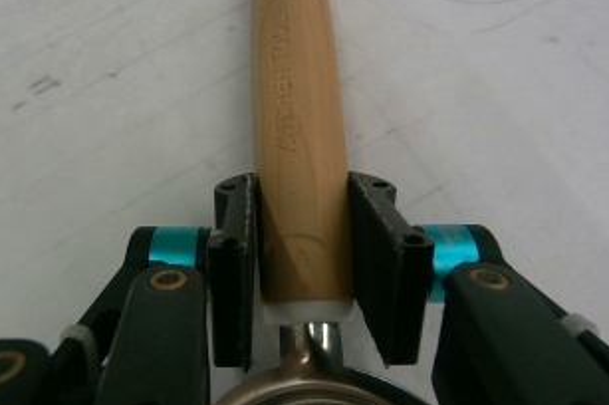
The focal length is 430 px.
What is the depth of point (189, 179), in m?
0.119
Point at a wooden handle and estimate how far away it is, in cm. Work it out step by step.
Pixel: (298, 118)
Opposite edges: (254, 130), (341, 126)
Size in the image = √((341 − 254)² + (130 − 126)²) = 87 px
Real size ≈ 1.9 cm
Distance = focal length × real size / size in the image = 430 × 1.9 / 87 = 9.4 cm
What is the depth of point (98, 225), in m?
0.117
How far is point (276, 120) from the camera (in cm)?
9.5
